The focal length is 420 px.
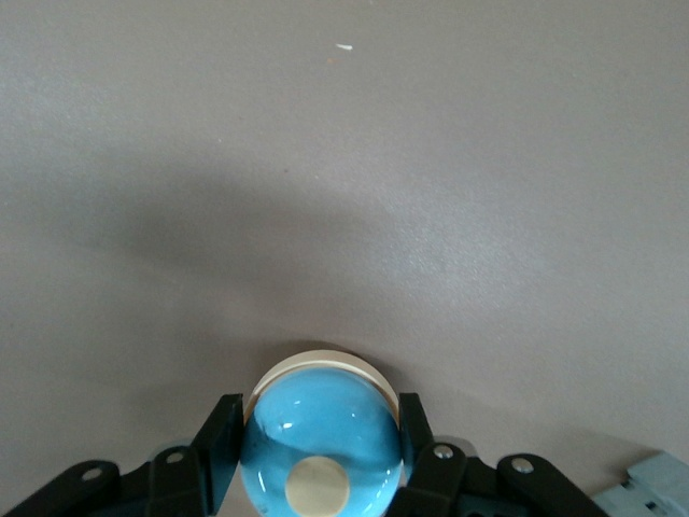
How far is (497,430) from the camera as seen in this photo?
0.183 m

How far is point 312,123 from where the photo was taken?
0.170 meters

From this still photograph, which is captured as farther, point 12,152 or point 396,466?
point 12,152

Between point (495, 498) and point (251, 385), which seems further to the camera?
point (251, 385)

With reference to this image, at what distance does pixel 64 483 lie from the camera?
0.101m

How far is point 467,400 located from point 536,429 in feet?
0.113

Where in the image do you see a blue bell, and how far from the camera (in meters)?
(320, 442), 0.131 meters

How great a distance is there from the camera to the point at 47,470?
0.576 ft

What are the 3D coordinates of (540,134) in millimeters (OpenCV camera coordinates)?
(82, -53, 174)

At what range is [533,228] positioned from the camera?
6.97 inches

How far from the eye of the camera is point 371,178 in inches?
6.80

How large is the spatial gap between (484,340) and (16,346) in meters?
0.197

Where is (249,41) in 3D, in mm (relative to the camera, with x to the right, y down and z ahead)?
(-40, -88, 167)

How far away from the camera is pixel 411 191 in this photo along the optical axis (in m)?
0.174

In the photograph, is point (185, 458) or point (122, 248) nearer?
point (185, 458)

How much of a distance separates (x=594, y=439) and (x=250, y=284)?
0.167m

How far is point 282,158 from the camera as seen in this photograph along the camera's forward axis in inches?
6.72

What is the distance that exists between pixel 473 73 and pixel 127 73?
0.461ft
